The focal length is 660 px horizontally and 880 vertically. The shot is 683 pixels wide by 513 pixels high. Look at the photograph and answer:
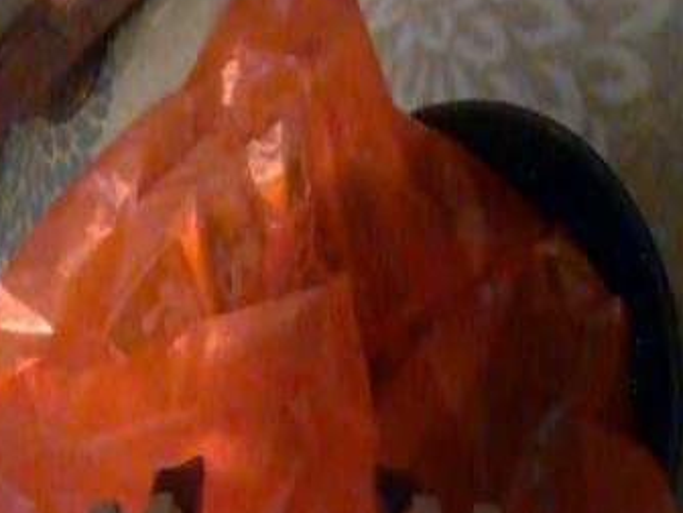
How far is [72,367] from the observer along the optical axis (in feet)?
0.728

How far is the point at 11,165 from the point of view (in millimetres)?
1042

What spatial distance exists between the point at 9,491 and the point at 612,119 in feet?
1.631

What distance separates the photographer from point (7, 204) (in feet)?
3.371

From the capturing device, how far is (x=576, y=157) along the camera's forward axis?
30.8cm

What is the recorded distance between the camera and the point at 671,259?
52.0 centimetres

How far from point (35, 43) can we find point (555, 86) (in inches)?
25.05

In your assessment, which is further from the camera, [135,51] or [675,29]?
[135,51]

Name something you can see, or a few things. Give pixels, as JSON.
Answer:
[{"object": "bag", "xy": [210, 324]}, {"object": "black trash bin", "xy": [621, 245]}]

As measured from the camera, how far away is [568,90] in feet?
1.917

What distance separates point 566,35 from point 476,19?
0.269 ft

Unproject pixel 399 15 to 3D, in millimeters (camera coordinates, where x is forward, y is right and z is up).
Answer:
(682, 54, 181)

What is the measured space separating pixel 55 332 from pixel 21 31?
0.708m

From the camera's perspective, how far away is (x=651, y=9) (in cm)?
56.2

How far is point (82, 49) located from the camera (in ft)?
2.785

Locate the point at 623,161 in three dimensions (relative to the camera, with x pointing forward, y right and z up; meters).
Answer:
(0.551, 0.213, 0.054)
